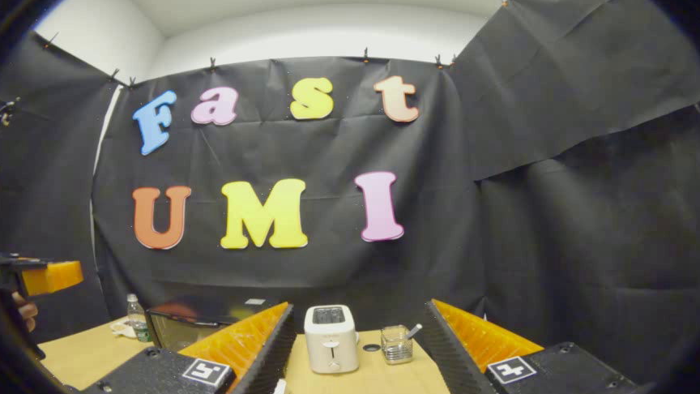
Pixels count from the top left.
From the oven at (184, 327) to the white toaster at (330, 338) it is 389 mm.
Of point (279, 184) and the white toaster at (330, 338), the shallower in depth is the white toaster at (330, 338).
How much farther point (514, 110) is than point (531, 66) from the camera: 134 mm.
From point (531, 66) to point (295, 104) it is 980 mm.
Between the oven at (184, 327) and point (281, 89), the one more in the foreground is the oven at (184, 327).
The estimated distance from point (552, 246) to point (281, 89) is 1288 mm.
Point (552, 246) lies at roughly 598 mm from the camera.
